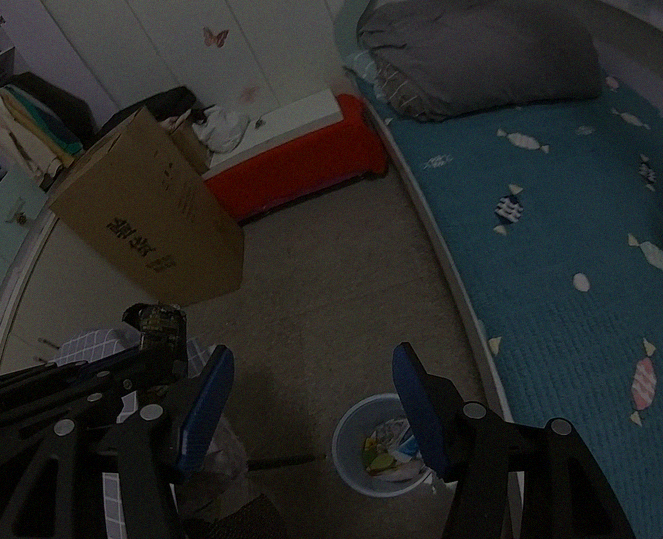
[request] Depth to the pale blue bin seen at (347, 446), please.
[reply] 703 millimeters
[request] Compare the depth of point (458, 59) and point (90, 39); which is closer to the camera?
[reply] point (458, 59)
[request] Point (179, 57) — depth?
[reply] 1112 millimeters
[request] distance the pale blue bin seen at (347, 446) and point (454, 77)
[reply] 1057 millimeters
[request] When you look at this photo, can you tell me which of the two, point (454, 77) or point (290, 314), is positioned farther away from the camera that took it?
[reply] point (290, 314)
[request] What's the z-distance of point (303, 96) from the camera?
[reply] 1415 millimeters
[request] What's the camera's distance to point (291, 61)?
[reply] 1257 millimeters
